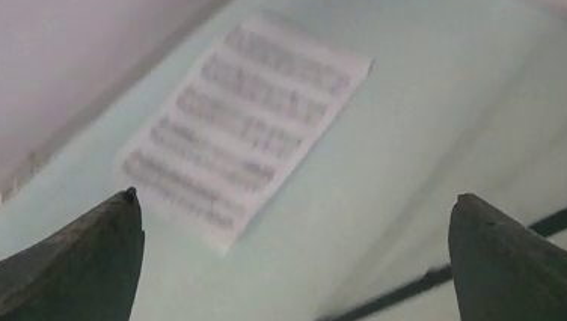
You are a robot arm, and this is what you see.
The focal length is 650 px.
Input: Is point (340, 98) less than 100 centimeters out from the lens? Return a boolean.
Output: True
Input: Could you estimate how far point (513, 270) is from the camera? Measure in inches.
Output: Approx. 4.1 inches
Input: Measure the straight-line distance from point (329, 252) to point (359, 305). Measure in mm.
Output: Approx. 62 millimeters
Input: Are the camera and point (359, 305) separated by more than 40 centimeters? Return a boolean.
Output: True
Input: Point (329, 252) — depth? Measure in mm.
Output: Approx. 664 millimeters
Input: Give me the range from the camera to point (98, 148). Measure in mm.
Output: Approx. 812 millimeters
